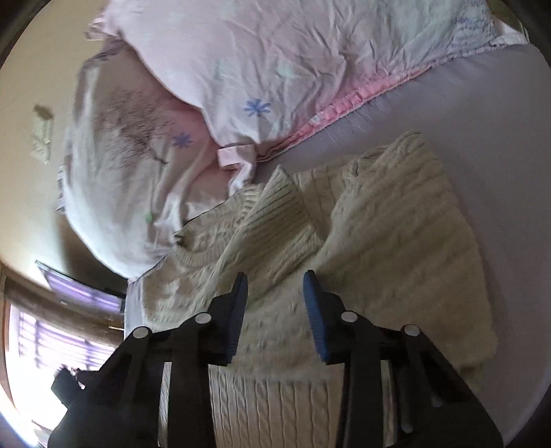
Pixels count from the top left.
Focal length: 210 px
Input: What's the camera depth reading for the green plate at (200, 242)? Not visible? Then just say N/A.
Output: N/A
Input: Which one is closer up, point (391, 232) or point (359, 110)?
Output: Point (391, 232) is nearer the lens.
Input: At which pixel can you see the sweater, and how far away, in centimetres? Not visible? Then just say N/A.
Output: (379, 248), 10.8 cm
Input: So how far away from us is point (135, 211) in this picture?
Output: 29.0 cm.
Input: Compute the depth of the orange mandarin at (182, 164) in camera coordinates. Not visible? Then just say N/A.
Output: N/A
